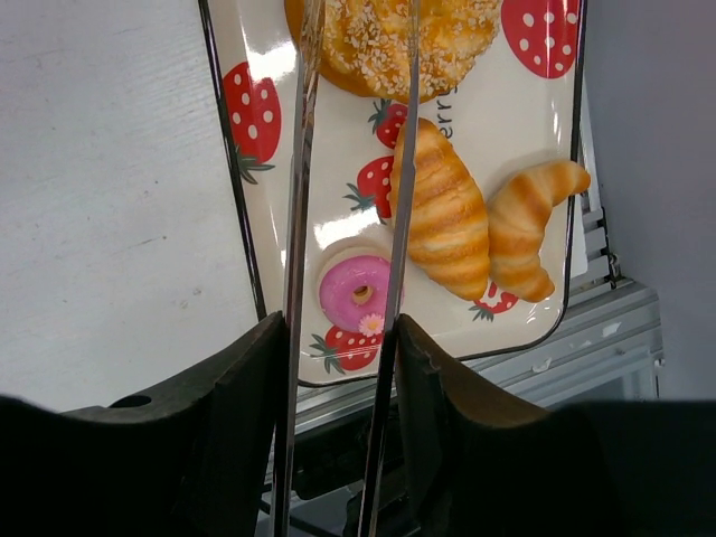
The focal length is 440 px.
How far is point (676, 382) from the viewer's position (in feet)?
1.444

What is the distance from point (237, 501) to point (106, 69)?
0.303m

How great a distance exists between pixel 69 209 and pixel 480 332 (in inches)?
13.48

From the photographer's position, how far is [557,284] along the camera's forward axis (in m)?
0.382

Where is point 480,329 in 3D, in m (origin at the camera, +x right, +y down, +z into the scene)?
(0.111, 0.049, 0.396)

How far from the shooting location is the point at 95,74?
28.6 cm

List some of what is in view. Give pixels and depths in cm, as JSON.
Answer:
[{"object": "strawberry-printed white tray", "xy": [503, 123], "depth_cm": 34.2}, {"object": "sprinkled round bun", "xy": [392, 39], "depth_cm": 23.5}, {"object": "round pink-iced toy doughnut", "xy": [358, 293], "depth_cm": 33.7}]

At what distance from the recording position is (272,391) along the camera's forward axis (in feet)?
0.405

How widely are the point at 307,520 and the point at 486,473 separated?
1.496ft

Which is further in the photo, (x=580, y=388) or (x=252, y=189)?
(x=580, y=388)

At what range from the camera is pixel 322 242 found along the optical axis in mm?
346

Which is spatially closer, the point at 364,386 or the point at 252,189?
the point at 252,189

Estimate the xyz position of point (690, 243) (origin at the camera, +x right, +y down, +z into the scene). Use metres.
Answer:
(0.271, -0.026, 0.353)

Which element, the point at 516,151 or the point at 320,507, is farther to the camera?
the point at 320,507

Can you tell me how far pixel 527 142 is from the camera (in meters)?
0.350

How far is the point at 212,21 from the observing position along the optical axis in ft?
0.927

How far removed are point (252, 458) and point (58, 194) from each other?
0.293 m

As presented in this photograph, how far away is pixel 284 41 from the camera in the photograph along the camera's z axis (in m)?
0.296
